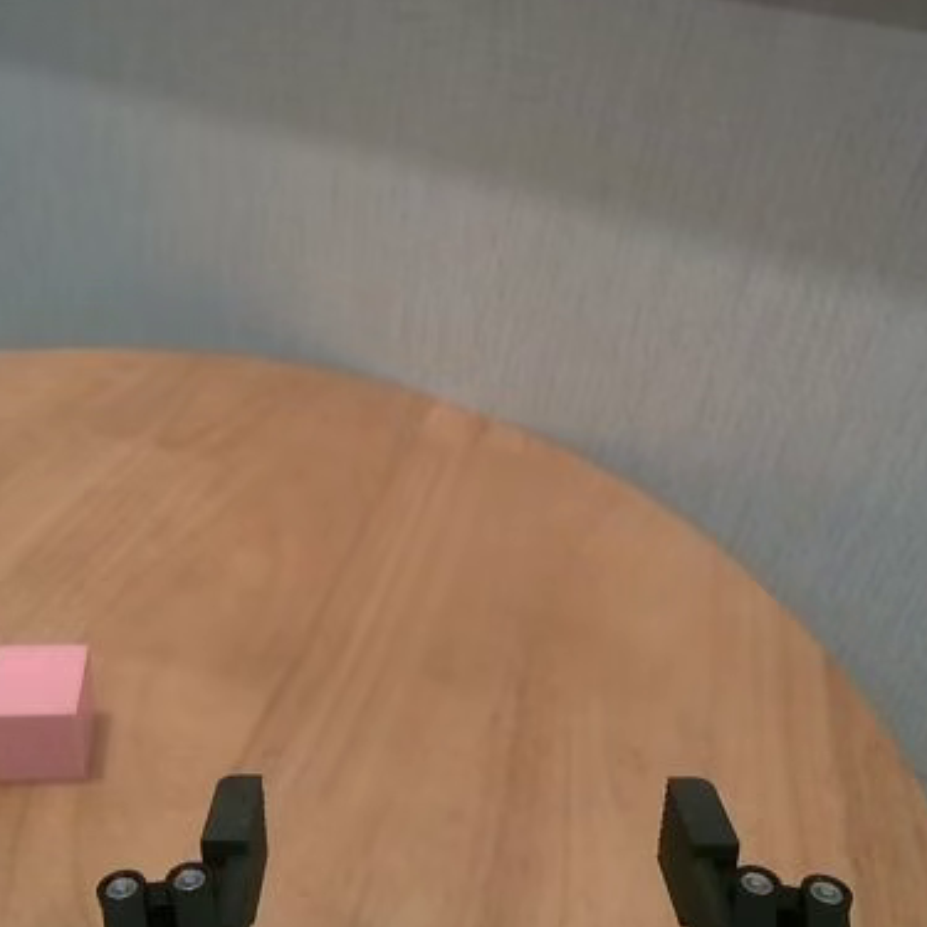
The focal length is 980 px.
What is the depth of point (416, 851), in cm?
29.2
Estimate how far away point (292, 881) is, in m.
0.280
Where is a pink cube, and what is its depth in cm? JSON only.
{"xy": [33, 713], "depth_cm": 28.2}
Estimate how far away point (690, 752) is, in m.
0.333
